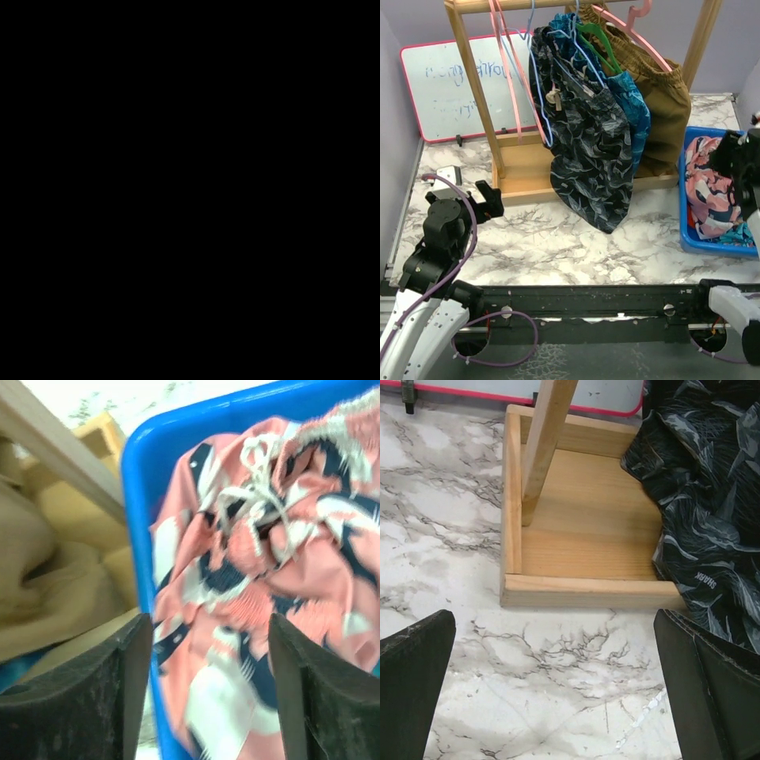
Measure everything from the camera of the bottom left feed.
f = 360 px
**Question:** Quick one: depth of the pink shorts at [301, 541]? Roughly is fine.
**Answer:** Around 25 centimeters.

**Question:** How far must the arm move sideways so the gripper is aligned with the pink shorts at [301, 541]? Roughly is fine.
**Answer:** Close to 6 centimeters right.

